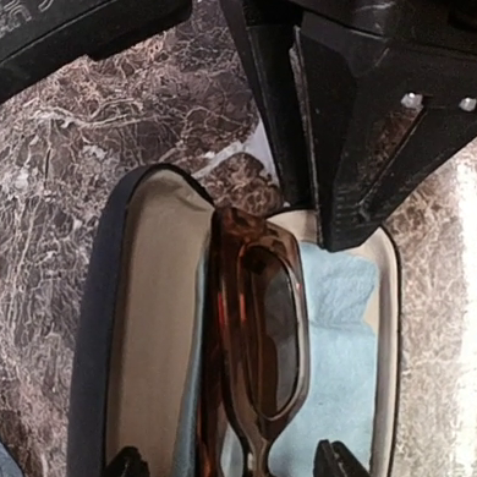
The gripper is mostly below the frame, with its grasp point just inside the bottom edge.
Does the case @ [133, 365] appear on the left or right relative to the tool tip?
Left
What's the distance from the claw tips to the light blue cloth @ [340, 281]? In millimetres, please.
71 millimetres
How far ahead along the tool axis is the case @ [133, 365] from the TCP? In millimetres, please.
10 millimetres
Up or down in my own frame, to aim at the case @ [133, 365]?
Up
